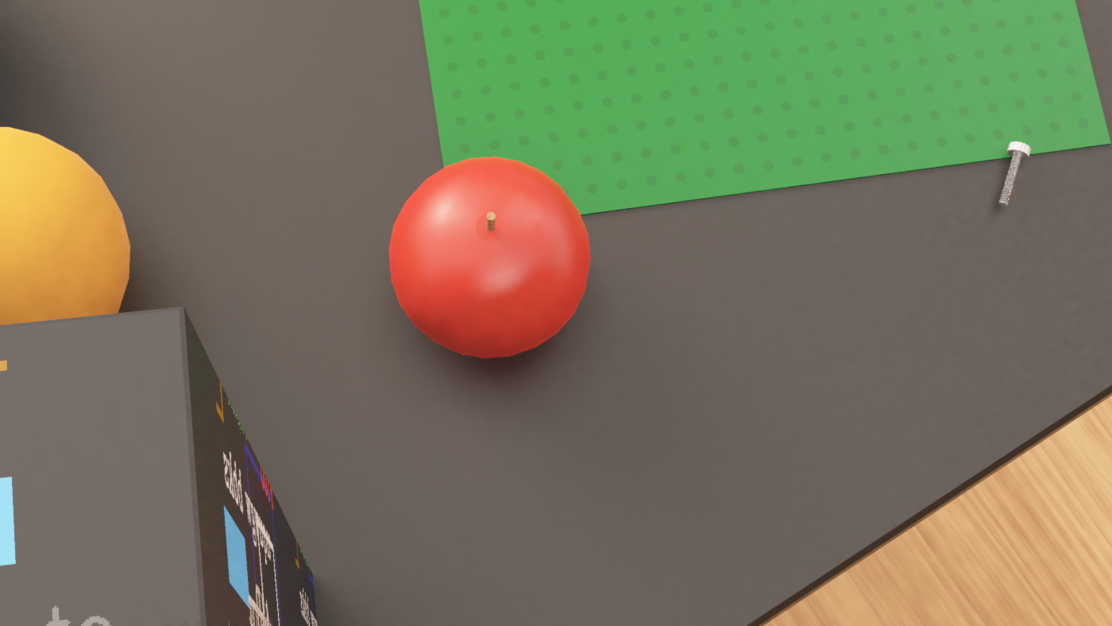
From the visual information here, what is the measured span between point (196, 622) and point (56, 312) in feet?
0.877

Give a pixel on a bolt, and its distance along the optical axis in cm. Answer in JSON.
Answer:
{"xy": [1017, 155], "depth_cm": 64.3}

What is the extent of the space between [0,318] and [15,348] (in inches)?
9.43

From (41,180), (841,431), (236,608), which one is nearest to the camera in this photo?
(236,608)

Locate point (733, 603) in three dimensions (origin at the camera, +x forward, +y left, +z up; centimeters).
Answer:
(60.3, -5.4, -8.9)

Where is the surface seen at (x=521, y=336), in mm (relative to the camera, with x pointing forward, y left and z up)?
(584, 10, -7)

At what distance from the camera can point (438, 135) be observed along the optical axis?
0.642m

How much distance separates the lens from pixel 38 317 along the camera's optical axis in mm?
558

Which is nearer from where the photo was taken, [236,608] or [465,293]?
[236,608]

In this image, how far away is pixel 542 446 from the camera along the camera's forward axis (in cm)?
61.4

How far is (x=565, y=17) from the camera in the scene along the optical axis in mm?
655

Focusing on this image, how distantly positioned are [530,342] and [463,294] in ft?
0.096

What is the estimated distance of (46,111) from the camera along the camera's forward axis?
63.9cm

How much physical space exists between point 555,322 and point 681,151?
0.290 ft

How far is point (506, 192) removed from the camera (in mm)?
578

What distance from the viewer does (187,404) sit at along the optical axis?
1.061 feet

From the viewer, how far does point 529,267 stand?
0.574 metres

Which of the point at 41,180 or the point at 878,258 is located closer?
the point at 41,180
